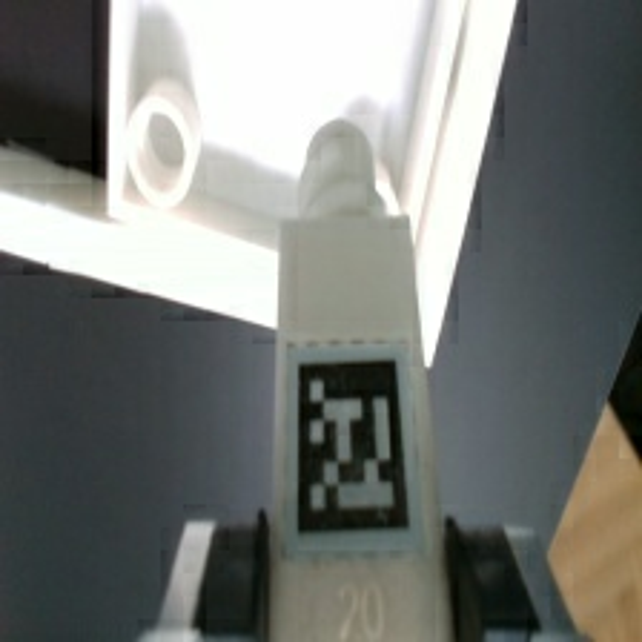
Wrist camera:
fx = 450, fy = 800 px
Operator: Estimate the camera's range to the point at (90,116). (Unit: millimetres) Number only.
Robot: 195
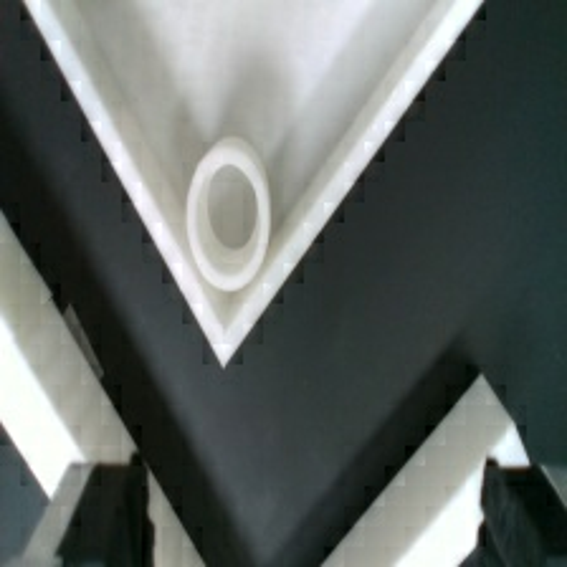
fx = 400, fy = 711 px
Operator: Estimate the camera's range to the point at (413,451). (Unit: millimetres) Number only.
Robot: 213
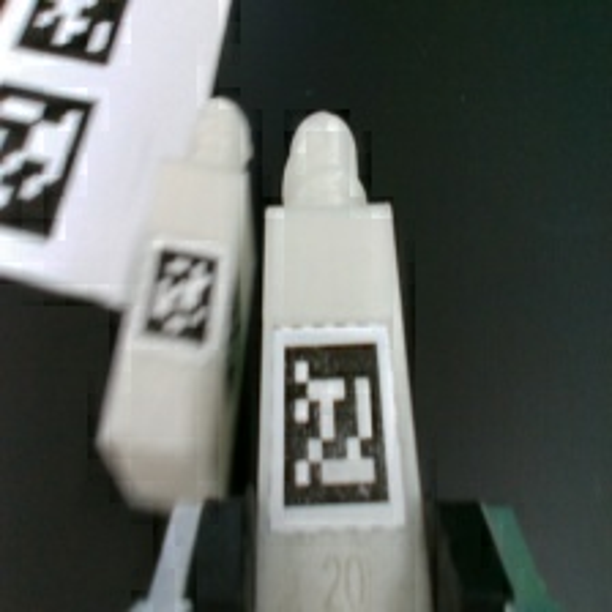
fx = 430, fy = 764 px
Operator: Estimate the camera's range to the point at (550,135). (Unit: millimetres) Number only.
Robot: 211
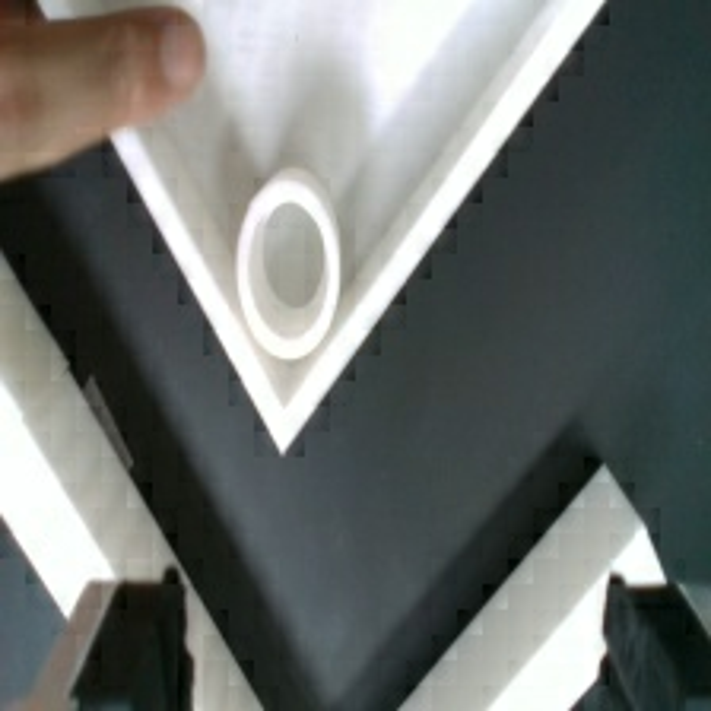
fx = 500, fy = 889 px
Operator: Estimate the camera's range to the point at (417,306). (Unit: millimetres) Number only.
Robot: 193
